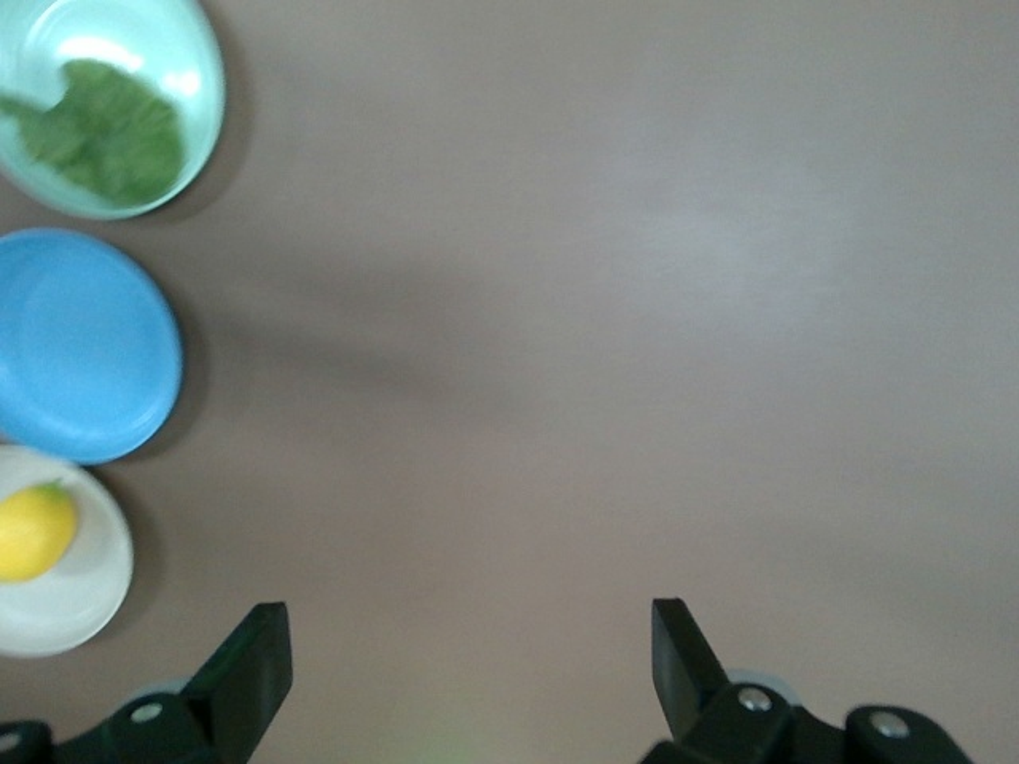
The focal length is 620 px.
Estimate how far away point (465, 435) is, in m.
0.54
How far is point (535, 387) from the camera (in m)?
0.53
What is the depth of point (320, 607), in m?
0.57
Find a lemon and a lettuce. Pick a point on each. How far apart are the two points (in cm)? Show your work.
Lemon: at (31, 529), depth: about 51.9 cm
Lettuce: at (102, 129), depth: about 46.8 cm
Difference in the image plane: about 33.3 cm
Depth difference = 51.9 - 46.8 = 5.1 cm
Total distance = sqrt(difference in the image plane^2 + depth difference^2) = sqrt(33.3^2 + 5.1^2) = 33.7 cm
